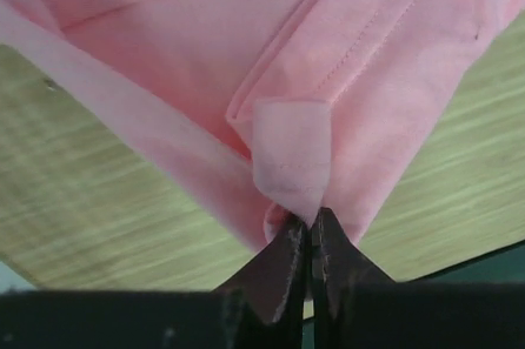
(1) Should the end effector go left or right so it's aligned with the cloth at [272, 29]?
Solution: Left, that's it.
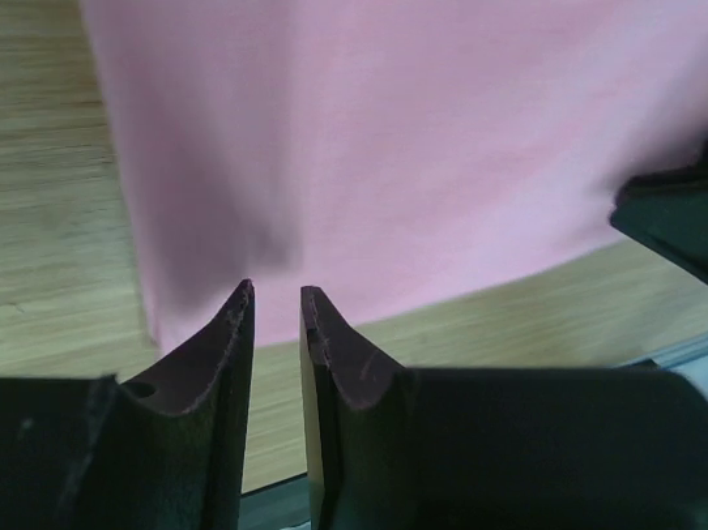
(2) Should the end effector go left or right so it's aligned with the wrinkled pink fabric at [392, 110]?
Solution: Right, that's it.
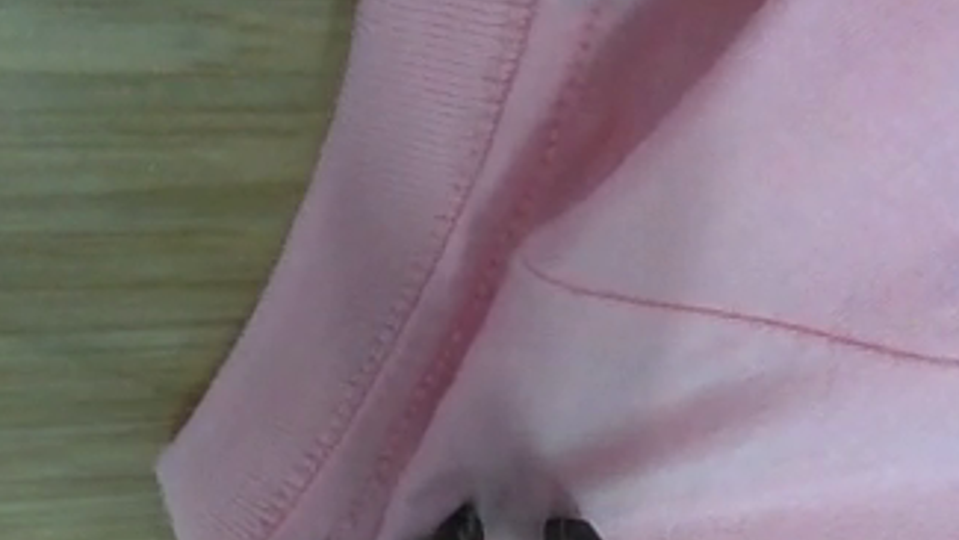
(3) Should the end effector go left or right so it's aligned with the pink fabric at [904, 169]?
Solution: Right, that's it.
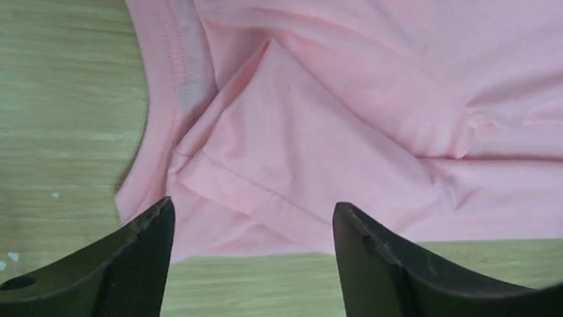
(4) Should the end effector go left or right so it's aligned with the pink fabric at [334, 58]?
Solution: Right, that's it.
